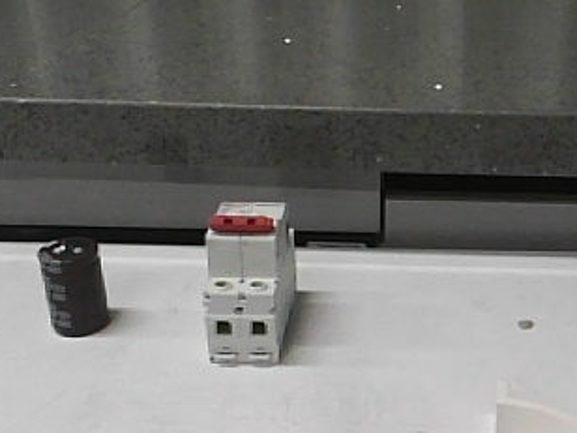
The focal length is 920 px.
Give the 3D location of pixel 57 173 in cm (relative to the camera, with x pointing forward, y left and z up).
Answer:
(59.1, 14.0, 2.6)

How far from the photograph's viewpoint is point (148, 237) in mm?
606

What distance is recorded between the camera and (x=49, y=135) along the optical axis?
564 millimetres

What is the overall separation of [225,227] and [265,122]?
4.00 inches

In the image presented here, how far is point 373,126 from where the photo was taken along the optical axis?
1.754 ft

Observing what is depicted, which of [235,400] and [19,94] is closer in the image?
[235,400]

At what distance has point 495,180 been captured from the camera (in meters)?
0.57

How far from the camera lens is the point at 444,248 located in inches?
22.97

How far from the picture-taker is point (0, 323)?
0.53m

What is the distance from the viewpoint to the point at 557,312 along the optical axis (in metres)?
0.51

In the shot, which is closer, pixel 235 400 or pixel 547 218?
pixel 235 400

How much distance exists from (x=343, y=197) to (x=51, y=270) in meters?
0.18

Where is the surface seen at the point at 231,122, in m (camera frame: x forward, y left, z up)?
(0.546, 0.032, 0.054)

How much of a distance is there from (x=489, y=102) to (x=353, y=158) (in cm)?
8.8

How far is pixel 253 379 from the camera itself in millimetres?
463

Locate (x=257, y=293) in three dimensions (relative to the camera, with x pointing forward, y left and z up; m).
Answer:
(0.456, 0.015, -0.038)

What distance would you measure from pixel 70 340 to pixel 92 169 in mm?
121

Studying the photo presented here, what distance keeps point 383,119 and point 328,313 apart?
0.12 m

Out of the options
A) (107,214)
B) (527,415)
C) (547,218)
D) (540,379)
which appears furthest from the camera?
(107,214)

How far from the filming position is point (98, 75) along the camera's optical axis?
605mm

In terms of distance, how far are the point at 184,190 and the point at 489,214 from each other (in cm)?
19.1

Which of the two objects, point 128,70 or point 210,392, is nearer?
point 210,392

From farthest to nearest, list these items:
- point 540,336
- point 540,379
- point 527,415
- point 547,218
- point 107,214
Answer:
1. point 107,214
2. point 547,218
3. point 540,336
4. point 540,379
5. point 527,415
